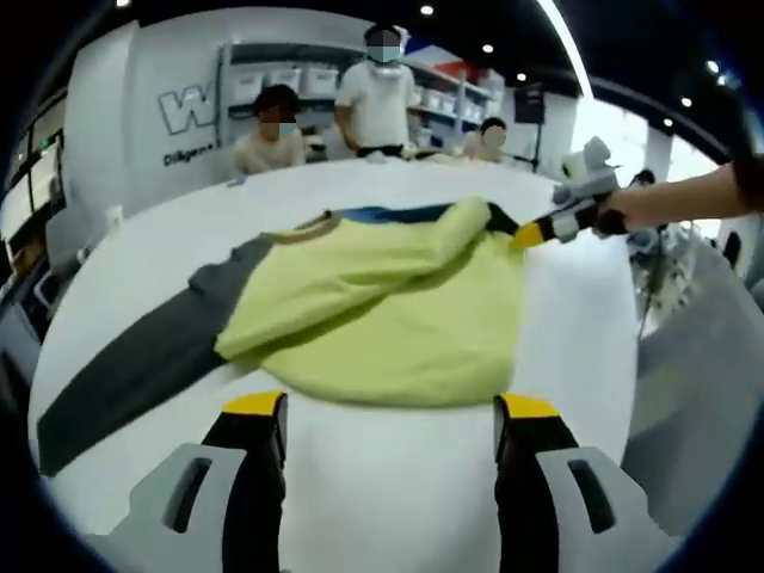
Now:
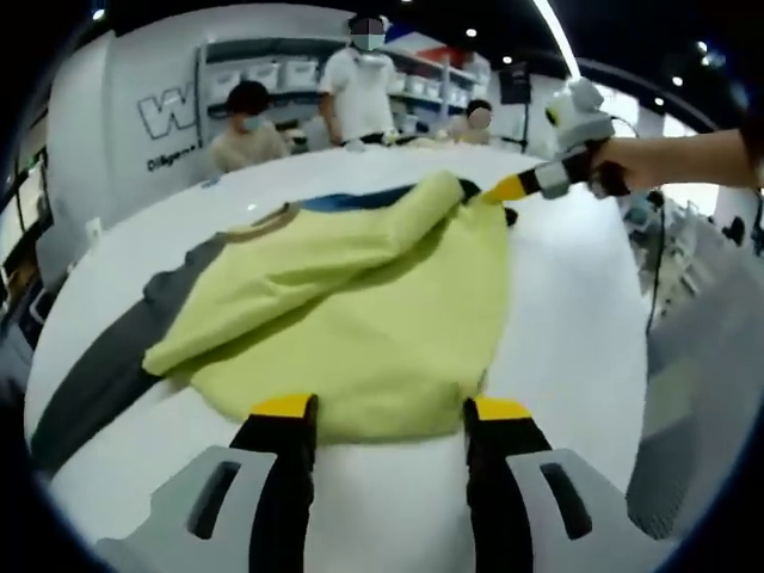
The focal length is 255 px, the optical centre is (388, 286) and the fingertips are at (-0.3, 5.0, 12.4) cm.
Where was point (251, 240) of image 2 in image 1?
[298, 243]
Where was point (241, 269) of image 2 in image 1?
[294, 269]
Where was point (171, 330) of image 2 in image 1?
[233, 318]
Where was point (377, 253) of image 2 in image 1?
[424, 263]
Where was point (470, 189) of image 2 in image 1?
[495, 210]
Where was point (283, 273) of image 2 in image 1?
[349, 275]
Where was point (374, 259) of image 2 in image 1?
[424, 268]
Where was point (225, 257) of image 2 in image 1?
[274, 256]
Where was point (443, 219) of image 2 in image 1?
[475, 236]
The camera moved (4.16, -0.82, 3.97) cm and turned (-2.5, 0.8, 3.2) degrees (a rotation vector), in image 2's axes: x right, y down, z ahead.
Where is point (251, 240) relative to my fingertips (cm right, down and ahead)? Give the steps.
Same point in image 1: (298, 243)
Lens distortion: too large to triangulate
Depth ≈ 27.6 cm
Right of the camera ≈ -16.8 cm
Down from the camera ≈ -5.6 cm
From the fingertips = (right, down, depth) - fingertips = (-16.8, -5.6, 27.6) - (-0.3, 5.0, 12.4) = (-16.5, -10.6, 15.2) cm
Is that point where the fingertips would close? no
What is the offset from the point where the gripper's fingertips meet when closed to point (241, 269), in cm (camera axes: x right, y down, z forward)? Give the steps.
Same point in image 1: (294, 269)
Lens distortion: too large to triangulate
Depth ≈ 22.7 cm
Right of the camera ≈ -14.8 cm
Down from the camera ≈ -1.8 cm
From the fingertips = (right, down, depth) - fingertips = (-14.8, -1.8, 22.7) - (-0.3, 5.0, 12.4) = (-14.5, -6.8, 10.3) cm
Is that point where the fingertips would close? no
